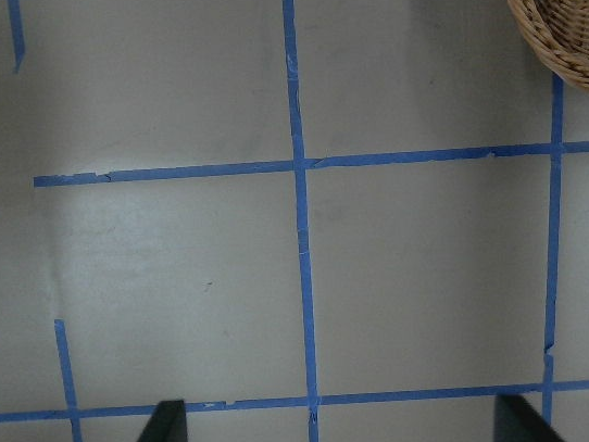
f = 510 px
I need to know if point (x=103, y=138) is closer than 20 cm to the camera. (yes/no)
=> no
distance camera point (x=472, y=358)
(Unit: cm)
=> Approximately 49.6 cm.
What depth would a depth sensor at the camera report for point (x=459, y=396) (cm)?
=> I'd say 50.2 cm.
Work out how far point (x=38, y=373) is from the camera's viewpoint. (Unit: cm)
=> That's 50.5 cm.
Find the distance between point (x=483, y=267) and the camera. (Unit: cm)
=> 48.0 cm.
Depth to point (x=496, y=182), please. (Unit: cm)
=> 46.6 cm.
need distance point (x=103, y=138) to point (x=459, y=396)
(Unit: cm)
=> My estimate is 42.4 cm.
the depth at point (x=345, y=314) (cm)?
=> It's 48.9 cm away.
